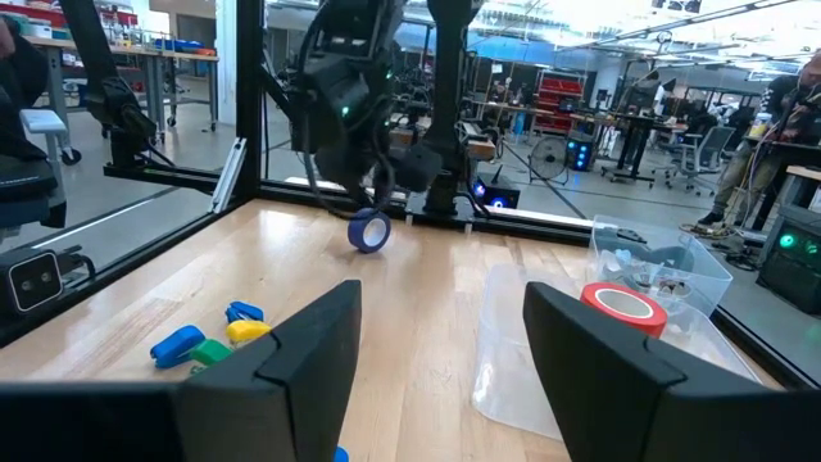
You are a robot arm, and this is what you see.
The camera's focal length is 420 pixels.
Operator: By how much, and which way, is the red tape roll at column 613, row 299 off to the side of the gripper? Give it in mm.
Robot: Right 153 millimeters.
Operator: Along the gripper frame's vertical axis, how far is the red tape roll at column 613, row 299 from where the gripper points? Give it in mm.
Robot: Down 114 millimeters.
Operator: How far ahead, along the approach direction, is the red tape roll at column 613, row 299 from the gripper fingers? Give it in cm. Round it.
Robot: 20 centimeters.
